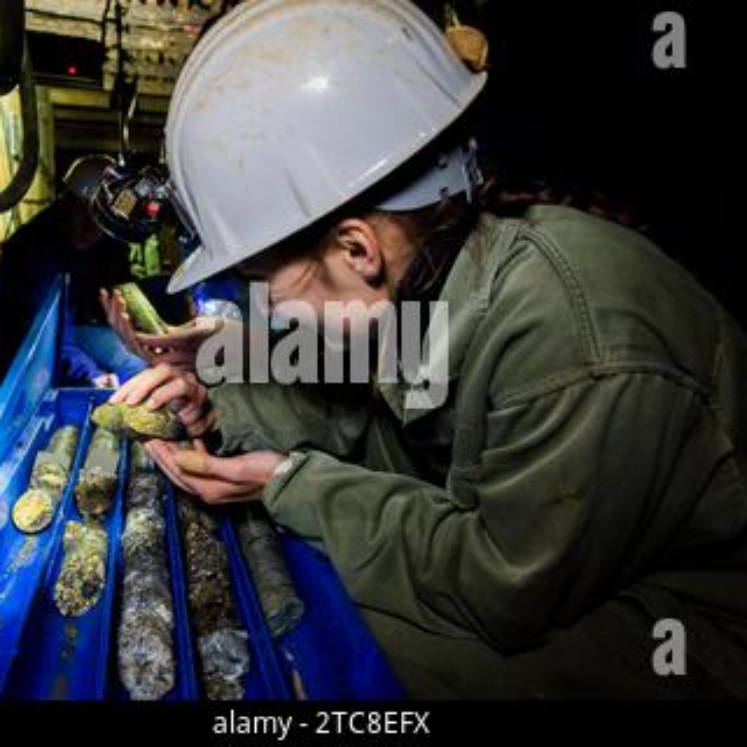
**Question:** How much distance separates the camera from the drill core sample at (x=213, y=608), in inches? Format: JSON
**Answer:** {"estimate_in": 27.2}

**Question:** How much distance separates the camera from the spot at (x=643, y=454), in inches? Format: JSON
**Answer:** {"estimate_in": 20.1}

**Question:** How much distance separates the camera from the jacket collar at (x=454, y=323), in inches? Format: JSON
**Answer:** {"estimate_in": 24.5}

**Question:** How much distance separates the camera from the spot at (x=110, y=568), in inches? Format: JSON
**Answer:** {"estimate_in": 28.6}

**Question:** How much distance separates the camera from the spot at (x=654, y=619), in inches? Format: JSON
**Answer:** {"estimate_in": 22.5}

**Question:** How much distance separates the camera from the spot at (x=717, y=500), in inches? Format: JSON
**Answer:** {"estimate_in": 21.6}

